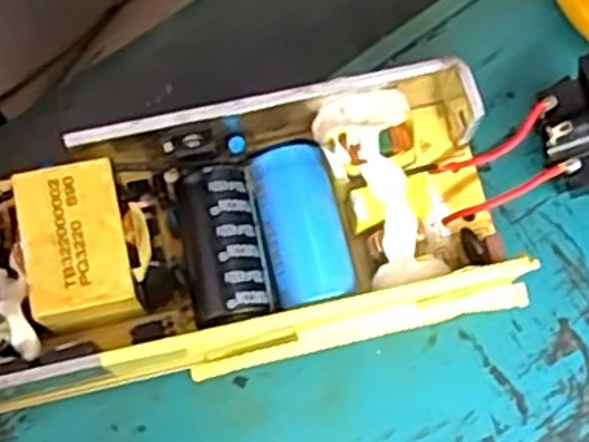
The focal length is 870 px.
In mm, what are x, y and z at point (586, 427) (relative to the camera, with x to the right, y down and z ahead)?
(71, 50, 206)

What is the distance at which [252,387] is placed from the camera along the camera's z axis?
20.9 cm

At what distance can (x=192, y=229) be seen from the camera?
0.668 feet

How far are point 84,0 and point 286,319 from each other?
0.294 meters

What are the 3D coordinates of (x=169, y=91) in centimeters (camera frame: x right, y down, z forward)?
(-3.3, -3.4, 23.7)

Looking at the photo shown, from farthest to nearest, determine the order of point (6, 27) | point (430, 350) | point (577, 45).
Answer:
point (6, 27) → point (577, 45) → point (430, 350)

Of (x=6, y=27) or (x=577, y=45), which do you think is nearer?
(x=577, y=45)

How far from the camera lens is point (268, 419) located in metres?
0.207

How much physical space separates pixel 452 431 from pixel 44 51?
0.322 m

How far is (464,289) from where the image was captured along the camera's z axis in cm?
19.4

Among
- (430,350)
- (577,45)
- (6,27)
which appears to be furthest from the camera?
(6,27)

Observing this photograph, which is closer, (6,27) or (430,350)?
(430,350)

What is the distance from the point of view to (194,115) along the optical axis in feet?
0.673

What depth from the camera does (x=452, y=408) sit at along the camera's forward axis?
20.8 cm

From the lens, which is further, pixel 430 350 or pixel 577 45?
pixel 577 45

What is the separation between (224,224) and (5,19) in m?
0.251

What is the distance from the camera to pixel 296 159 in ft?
0.676

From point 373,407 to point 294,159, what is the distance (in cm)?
6.2

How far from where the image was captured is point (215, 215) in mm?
199

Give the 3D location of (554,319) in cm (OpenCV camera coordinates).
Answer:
(6.5, 2.5, 21.5)

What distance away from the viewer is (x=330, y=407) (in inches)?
8.20

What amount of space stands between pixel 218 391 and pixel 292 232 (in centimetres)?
4.3
